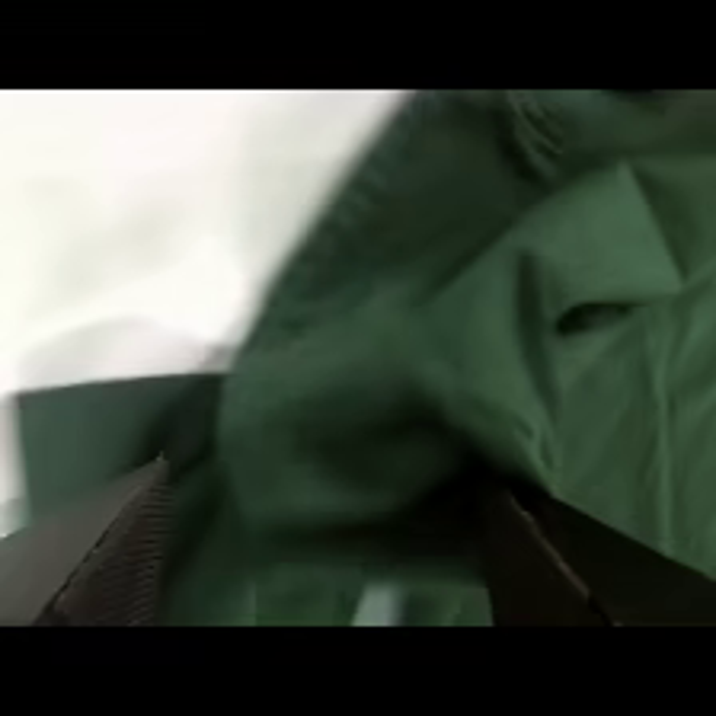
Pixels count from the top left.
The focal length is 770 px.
Question: Give me the depth of pixel [282, 167]. I need it in cm. Roughly is fine. Number only.
Answer: 22

Question: What's the range from the camera to pixel [39, 391]? I need it in cm. Roughly is fine. Number only.
Answer: 20

Question: Farther one, pixel [23, 119] or pixel [190, 311]?
Answer: pixel [190, 311]

Question: how far away is pixel [39, 391] from pixel [23, 119]
I need it in cm. Roughly is fine. Number only.
Answer: 7

Question: Estimate the real-world distance between pixel [234, 129] and pixel [132, 292]. I need it in cm. Roughly is fine. Number only.
Answer: 5

Question: what is distance of pixel [234, 129] to the camera
I need it in cm. Roughly is fine. Number only.
Answer: 21

Question: Compute the norm of the vector from pixel [190, 311] to pixel [282, 167]. I need it in cm. Roughly is fine. Number only.
Answer: 5

Question: Range to pixel [132, 292]? I need it in cm. Roughly is fine. Number only.
Answer: 20

